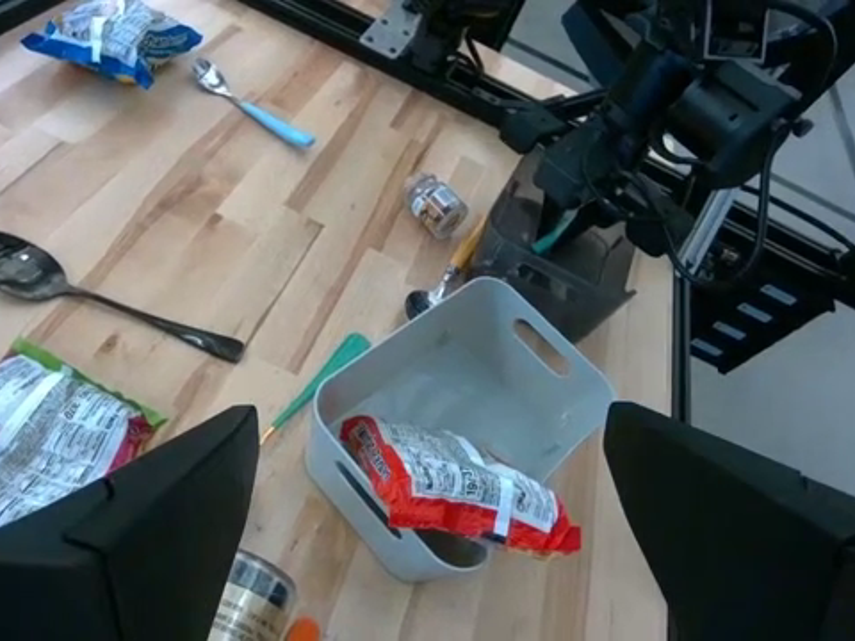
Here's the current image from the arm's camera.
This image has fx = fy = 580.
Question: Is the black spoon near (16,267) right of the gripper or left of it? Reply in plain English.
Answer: In the photo, the black spoon near (16,267) is found to the left of the gripper.

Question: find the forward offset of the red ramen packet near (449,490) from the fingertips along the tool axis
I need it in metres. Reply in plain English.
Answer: The forward distance from the fingertips along the approach axis to the red ramen packet near (449,490) is 0.158 metres.

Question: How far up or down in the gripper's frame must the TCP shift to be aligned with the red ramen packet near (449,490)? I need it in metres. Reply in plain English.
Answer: The TCP, moving up or down in the gripper frame to center on the red ramen packet near (449,490), needs to go 0.129 metres down.

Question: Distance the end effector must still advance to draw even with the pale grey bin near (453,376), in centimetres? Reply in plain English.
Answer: The remaining forward travel before the fingers are even with the pale grey bin near (453,376) is 33.2 centimetres.

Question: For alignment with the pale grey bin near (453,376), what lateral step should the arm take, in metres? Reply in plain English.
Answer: The arm's lateral step to align the jaws with the pale grey bin near (453,376) is 0.048 metres right.

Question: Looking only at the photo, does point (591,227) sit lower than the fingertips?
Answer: No.

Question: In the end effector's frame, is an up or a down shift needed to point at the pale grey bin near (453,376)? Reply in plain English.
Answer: For pointing at the pale grey bin near (453,376), the required vertical shift in gripper coordinates is down.

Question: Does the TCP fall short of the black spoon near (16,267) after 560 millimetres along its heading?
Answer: No

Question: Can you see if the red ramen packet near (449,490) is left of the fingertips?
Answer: No

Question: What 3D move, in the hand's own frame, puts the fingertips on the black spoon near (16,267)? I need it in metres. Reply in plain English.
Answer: Measured from the fingertips in gripper coordinates, the black spoon near (16,267) lies 0.259 metres left, 0.041 metres down and 0.283 metres forward.

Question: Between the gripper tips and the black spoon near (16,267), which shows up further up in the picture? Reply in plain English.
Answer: In the picture, the black spoon near (16,267) appears further up.

